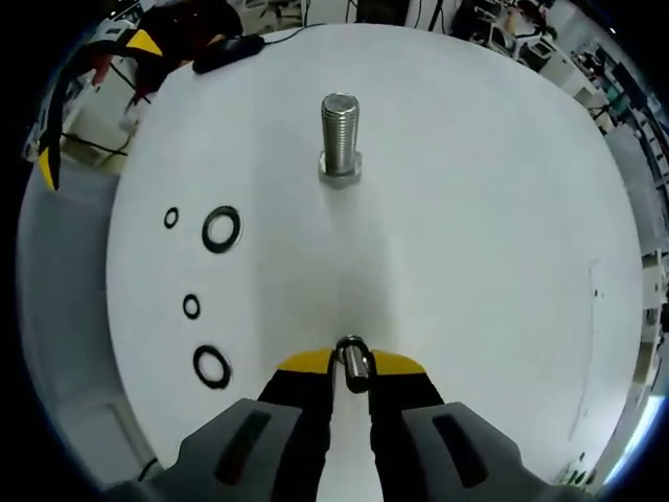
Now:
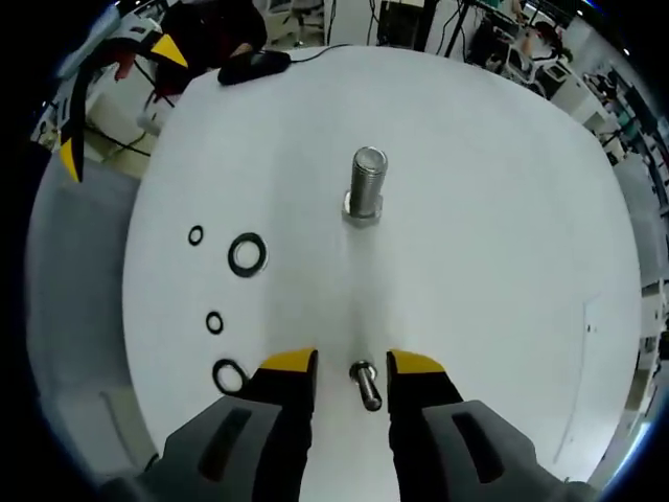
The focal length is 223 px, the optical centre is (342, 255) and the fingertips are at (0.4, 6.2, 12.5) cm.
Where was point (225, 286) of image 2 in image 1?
[200, 265]
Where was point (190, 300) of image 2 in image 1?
[169, 287]
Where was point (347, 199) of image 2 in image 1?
[322, 158]
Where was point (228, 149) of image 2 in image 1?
[203, 130]
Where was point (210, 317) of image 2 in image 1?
[187, 301]
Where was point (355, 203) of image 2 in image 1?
[332, 162]
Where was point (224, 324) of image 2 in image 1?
[201, 307]
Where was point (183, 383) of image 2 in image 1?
[167, 376]
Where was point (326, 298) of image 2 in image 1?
[308, 267]
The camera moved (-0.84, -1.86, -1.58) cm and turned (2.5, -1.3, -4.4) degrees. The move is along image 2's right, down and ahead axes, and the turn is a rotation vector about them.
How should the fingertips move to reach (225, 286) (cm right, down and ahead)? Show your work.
Same point in image 1: (200, 265)
Lens distortion: too large to triangulate
Estimated depth ≈ 15.8 cm
Right of the camera ≈ -9.3 cm
Down from the camera ≈ 2.4 cm
Offset = (right, down, depth) − fingertips = (-9.3, 2.4, 15.8) − (0.4, 6.2, 12.5) = (-9.7, -3.8, 3.3) cm
Between the fingers? no
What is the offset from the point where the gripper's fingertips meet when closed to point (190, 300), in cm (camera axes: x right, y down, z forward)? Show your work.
Same point in image 1: (169, 287)
Lens distortion: too large to triangulate
Estimated depth ≈ 15.4 cm
Right of the camera ≈ -12.8 cm
Down from the camera ≈ 3.8 cm
Offset = (right, down, depth) − fingertips = (-12.8, 3.8, 15.4) − (0.4, 6.2, 12.5) = (-13.2, -2.4, 2.9) cm
Between the fingers? no
